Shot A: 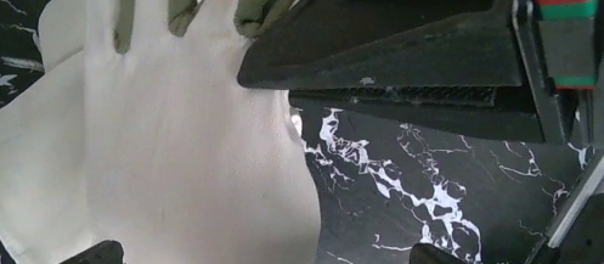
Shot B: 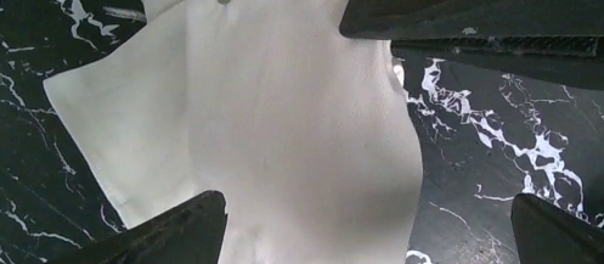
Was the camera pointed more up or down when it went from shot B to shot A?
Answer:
Up
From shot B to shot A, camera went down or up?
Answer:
Up
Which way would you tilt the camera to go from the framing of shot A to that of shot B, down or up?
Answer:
Down
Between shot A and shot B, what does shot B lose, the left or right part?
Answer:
Right
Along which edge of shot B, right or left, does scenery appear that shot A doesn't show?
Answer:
Left
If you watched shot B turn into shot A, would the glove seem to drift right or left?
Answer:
Left
